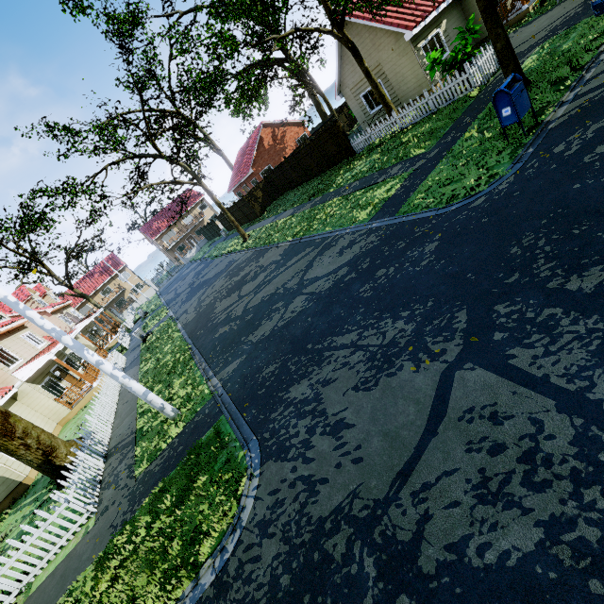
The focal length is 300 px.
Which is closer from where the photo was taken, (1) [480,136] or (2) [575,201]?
(2) [575,201]

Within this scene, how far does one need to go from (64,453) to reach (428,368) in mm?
13186

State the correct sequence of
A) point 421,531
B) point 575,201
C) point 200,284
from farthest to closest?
point 200,284, point 575,201, point 421,531

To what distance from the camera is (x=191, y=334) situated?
1477 centimetres

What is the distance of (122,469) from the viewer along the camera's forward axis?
837 cm

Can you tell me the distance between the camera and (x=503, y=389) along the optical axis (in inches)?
137

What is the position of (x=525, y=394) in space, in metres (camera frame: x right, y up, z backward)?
(2.44, -1.01, -3.31)

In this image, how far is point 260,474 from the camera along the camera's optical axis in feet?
16.4

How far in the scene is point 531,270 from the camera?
443 centimetres

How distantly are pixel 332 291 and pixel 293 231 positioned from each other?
880cm

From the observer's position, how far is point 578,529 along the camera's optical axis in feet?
7.77

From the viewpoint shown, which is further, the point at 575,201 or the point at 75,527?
the point at 75,527

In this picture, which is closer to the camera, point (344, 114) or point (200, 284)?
point (200, 284)

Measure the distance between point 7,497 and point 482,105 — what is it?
24.4 meters

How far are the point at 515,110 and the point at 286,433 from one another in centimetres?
879

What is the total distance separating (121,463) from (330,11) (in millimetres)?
20884

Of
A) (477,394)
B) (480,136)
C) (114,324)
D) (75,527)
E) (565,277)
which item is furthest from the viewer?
(114,324)

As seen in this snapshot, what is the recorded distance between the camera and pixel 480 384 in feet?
12.1

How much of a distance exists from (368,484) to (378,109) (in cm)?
2291

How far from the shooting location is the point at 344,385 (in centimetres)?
522

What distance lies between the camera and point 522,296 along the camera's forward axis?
4211mm

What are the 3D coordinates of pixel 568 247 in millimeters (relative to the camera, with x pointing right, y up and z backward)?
(3797, 773, -4301)

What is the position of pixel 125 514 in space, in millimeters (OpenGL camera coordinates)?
(-3895, -4710, -6684)
